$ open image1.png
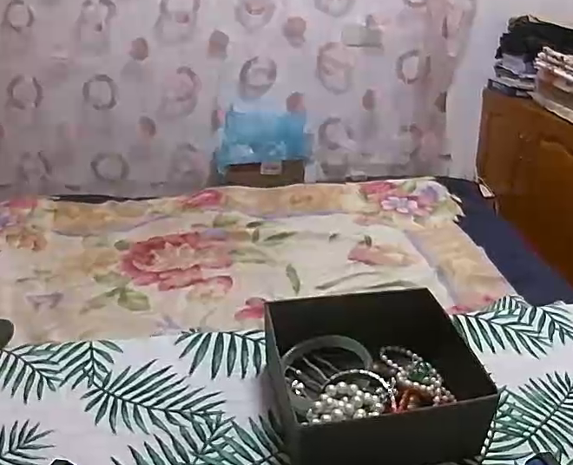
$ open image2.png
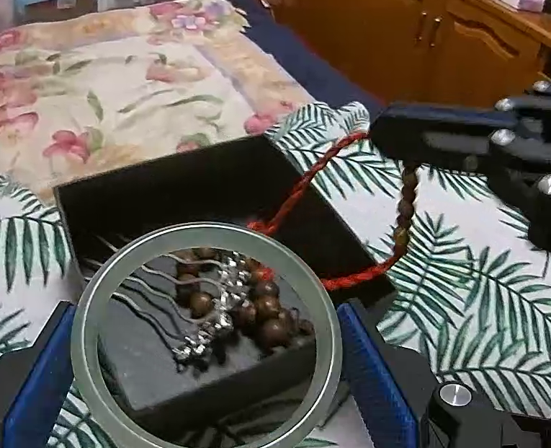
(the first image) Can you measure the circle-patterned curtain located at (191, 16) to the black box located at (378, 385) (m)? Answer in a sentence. The distance separating the circle-patterned curtain located at (191, 16) and the black box located at (378, 385) is roughly 1.91 meters.
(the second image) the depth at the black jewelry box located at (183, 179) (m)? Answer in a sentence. The depth of the black jewelry box located at (183, 179) is 0.25 meters.
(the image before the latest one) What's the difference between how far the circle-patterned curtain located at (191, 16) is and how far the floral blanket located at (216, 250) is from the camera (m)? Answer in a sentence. The range offset of the circle-patterned curtain located at (191, 16) beyond the floral blanket located at (216, 250) is 0.71 meters.
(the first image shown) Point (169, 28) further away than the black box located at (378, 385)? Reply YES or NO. YES.
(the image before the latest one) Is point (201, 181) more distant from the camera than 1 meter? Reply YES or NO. YES.
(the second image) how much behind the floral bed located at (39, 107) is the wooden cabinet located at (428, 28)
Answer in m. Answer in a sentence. How much farther the wooden cabinet located at (428, 28) is than the floral bed located at (39, 107) from the camera: 0.48 meters.
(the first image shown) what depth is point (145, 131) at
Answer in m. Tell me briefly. Point (145, 131) appears at a camera distance of 2.08 meters.
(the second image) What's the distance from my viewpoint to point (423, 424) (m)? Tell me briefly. Point (423, 424) lies at roughly 0.08 meters from the camera.
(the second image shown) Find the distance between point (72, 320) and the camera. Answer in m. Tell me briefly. The photo places point (72, 320) at a depth of 0.10 meters.
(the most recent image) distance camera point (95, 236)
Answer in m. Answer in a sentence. By my estimate, point (95, 236) is 0.24 meters from the camera.
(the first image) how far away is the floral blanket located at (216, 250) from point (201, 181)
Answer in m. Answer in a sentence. The Euclidean distance from point (201, 181) to the floral blanket located at (216, 250) measures 1.02 meters.
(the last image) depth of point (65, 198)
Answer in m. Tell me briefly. Point (65, 198) appears at a camera distance of 0.21 meters.
